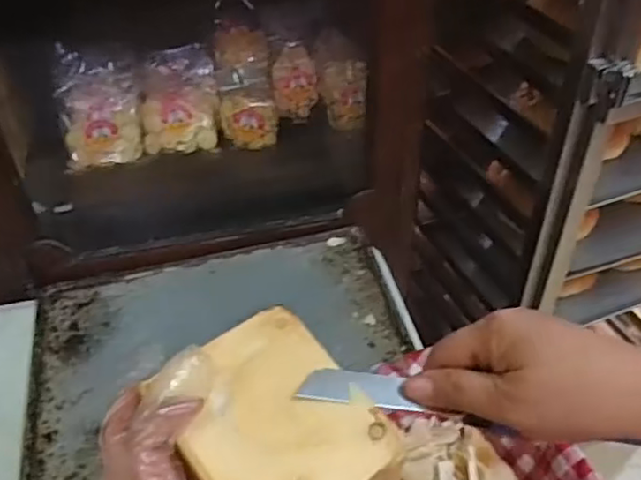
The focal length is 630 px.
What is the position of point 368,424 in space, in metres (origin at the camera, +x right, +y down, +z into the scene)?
(0.025, 0.096, 0.330)

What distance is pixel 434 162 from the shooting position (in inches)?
44.05

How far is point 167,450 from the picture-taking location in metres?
0.31

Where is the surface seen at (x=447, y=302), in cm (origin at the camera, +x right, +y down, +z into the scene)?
(25.0, 12.3, 124.8)

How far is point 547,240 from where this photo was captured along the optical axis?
2.757ft

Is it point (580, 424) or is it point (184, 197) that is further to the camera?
point (184, 197)

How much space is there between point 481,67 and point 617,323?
774mm

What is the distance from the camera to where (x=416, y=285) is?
1.30m

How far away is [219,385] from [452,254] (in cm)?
87.1

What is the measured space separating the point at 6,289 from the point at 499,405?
720mm

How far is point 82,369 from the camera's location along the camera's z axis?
75.9cm

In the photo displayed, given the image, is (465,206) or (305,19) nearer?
(305,19)

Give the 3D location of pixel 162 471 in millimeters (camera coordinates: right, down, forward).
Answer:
(-75, 111, 303)

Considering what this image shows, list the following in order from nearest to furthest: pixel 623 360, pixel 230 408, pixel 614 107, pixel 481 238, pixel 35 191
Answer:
pixel 623 360
pixel 230 408
pixel 614 107
pixel 35 191
pixel 481 238

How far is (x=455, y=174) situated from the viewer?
42.33 inches

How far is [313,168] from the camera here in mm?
1081

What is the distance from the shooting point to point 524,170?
0.90 metres

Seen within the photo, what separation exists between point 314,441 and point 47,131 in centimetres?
78.8

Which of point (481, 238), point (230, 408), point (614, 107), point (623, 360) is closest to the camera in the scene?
point (623, 360)

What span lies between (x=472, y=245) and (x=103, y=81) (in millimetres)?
644

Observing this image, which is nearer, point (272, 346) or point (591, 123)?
point (272, 346)

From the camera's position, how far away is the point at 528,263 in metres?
0.88

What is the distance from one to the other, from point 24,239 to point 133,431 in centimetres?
56.6
